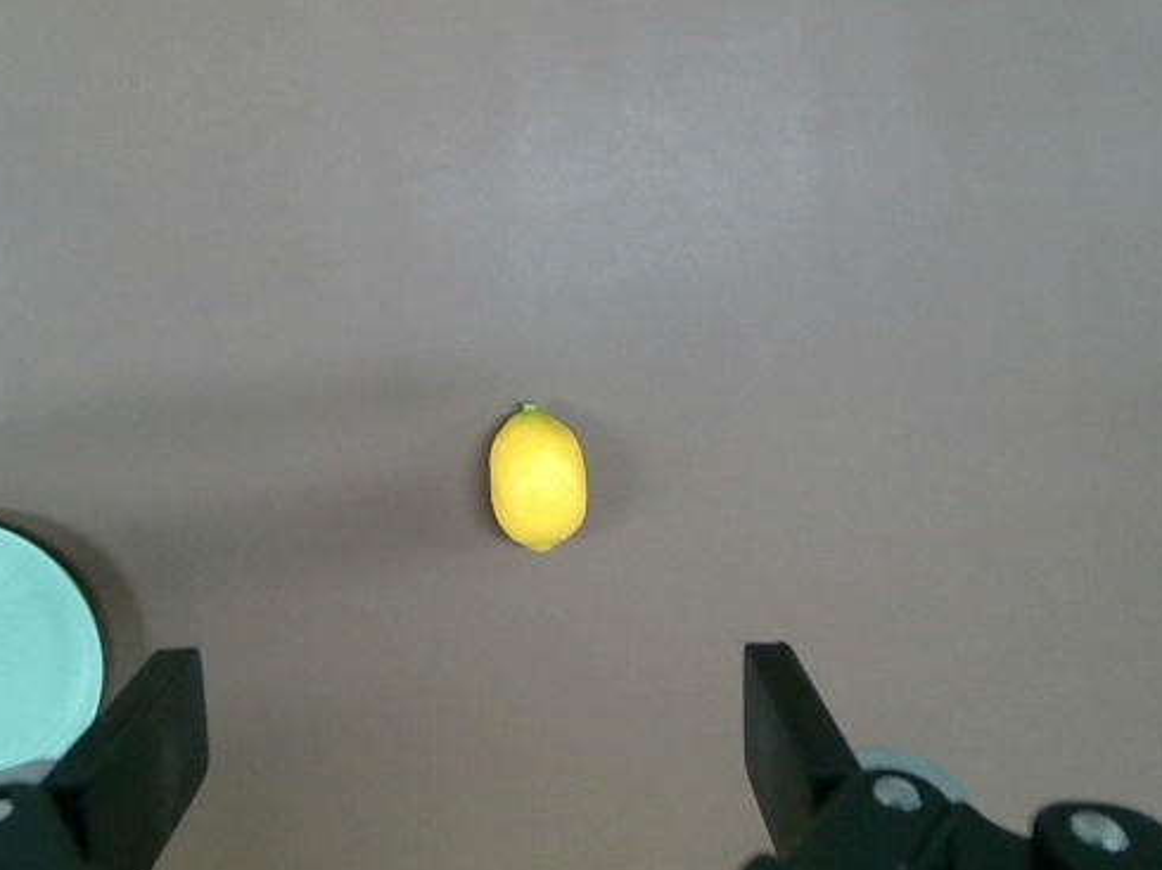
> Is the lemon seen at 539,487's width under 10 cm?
yes
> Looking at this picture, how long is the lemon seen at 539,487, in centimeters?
9.1 cm
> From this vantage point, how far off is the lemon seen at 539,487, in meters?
0.551 m
